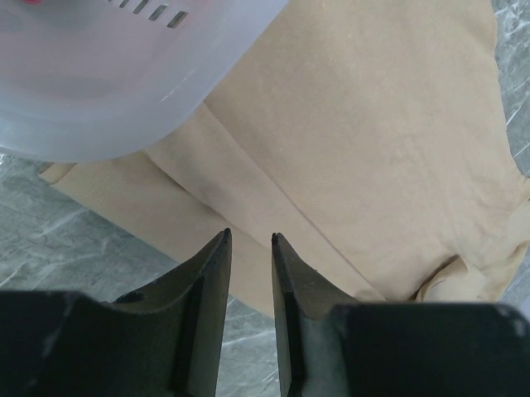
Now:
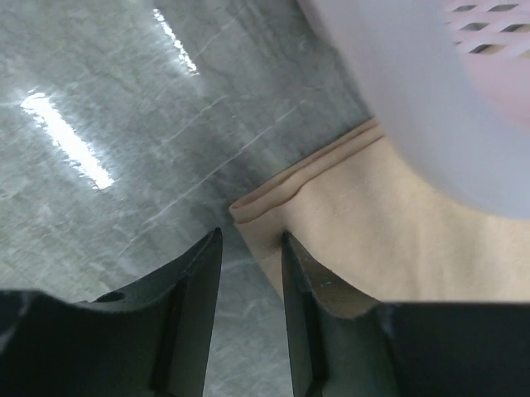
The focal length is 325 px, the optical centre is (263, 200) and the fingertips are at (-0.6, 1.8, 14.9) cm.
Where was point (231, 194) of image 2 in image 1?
[35, 163]
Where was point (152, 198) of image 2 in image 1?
out of view
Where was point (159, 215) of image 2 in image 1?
out of view
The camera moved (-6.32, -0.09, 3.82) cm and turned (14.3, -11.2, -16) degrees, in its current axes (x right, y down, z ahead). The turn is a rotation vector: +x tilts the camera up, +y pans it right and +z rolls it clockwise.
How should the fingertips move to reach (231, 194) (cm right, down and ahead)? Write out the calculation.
Same point in image 1: (35, 163)
Lens distortion: small
With the camera's turn undone = (35, 163) rotated by (-14.3, 11.2, 16) degrees = (127, 197)
Parallax in x = 127 - 231 = -104 px
Pixels from centre = 127 - 263 = -136 px
Depth = (focal length × move right - pixels from centre × move ahead) / parallax = (325 × (-6.32) - (-136) × 3.82) / (-104) = (-2054 - (-519.52)) / (-104) = -1534.48 / (-104) = 14.8 cm
Right of the camera = (x - centre x) × depth / focal length = (231 - 263) × 14.8 / 325 = -1.5 cm
Down from the camera = (y - centre y) × depth / focal length = (194 - 200) × 14.8 / 325 = -0.3 cm
Offset = (right, down, depth) - fingertips = (-1.5, -0.3, 14.8) - (-0.6, 1.8, 14.9) = (-0.9, -2.1, -0.1) cm
Between the fingers? maybe
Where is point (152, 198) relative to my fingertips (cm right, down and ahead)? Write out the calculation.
Same point in image 1: out of view, so can't triangulate
Depth ≈ 14.2 cm
Right of the camera = (x - centre x) × depth / focal length = (152 - 263) × 14.2 / 325 = -4.8 cm
Down from the camera = (y - centre y) × depth / focal length = (198 - 200) × 14.2 / 325 = -0.1 cm
Offset = (right, down, depth) - fingertips = (-4.8, -0.1, 14.2) - (-0.6, 1.8, 14.9) = (-4.2, -1.9, -0.7) cm
Between the fingers? maybe
